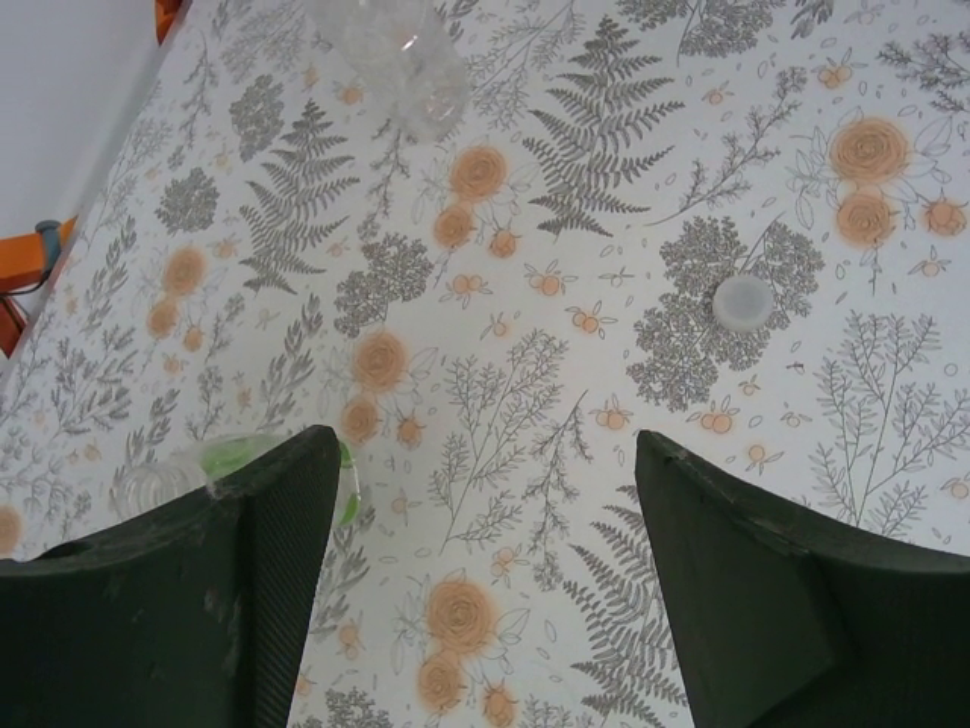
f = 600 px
1. Describe the green bottle's position with the gripper's fingertips as the reference point: three values x, y, z in cm, camera axes x right, y down, z forward.
(-12.8, 2.8, 14.9)
